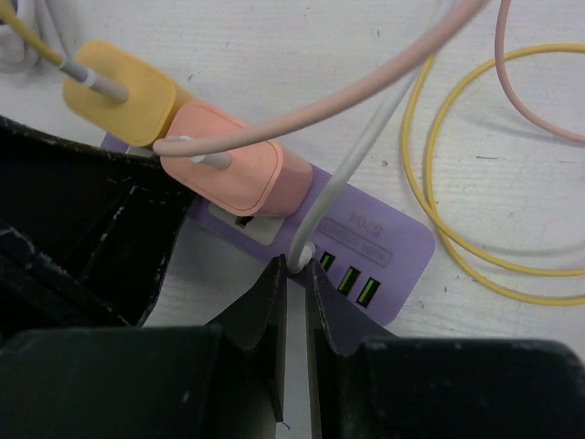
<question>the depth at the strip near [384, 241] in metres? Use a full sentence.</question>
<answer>The image puts the strip near [384, 241] at a depth of 0.155 m.</answer>
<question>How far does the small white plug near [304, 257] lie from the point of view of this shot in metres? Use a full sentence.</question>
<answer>The depth of the small white plug near [304, 257] is 0.149 m.</answer>
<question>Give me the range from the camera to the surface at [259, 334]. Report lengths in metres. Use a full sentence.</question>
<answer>The range from the camera to the surface at [259, 334] is 0.074 m.</answer>
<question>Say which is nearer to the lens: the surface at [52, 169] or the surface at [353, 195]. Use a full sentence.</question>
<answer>Between the surface at [353, 195] and the surface at [52, 169], the nearer to the camera turns out to be the surface at [52, 169].</answer>
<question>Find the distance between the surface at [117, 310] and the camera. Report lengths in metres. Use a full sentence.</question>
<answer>The surface at [117, 310] lies at roughly 0.100 m from the camera.</answer>
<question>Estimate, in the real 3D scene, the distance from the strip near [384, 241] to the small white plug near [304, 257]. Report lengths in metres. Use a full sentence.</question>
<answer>The real-world distance between the strip near [384, 241] and the small white plug near [304, 257] is approximately 0.035 m.</answer>
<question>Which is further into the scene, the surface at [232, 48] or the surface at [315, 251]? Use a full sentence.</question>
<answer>In this photo, of the surface at [232, 48] and the surface at [315, 251], the more distant one is the surface at [232, 48].</answer>
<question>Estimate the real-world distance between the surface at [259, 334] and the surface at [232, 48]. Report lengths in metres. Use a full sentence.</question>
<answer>A string stretched from the surface at [259, 334] to the surface at [232, 48] would measure 0.168 m.</answer>
